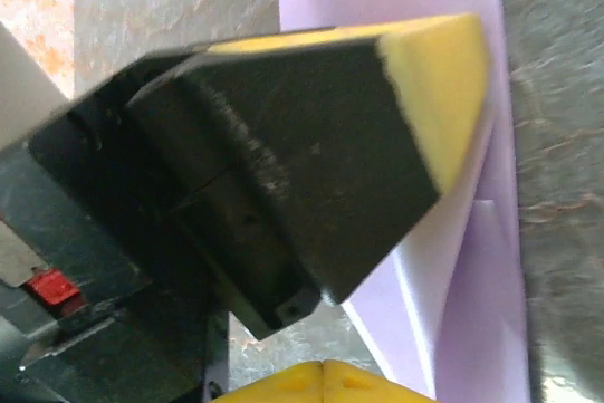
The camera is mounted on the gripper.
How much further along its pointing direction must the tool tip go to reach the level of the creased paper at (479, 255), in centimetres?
2.8 centimetres
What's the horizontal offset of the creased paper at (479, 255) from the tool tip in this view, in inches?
right 1.6 inches
